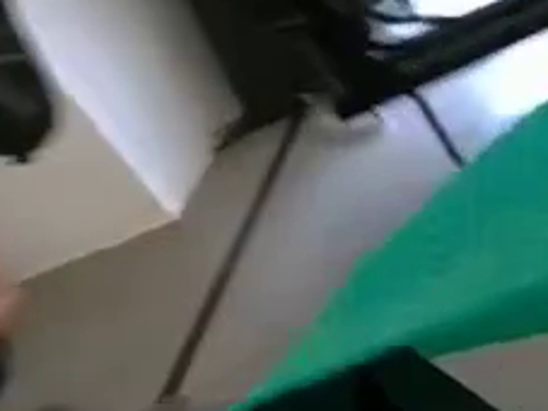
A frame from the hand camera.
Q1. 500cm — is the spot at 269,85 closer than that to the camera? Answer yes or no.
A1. yes

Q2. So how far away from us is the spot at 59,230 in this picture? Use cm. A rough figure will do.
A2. about 304cm

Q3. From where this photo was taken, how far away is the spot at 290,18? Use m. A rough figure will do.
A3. about 0.62m

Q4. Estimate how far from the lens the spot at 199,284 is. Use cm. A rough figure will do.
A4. about 236cm

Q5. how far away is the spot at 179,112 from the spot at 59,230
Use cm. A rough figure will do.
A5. about 66cm

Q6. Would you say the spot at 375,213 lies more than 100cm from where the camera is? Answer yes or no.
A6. yes

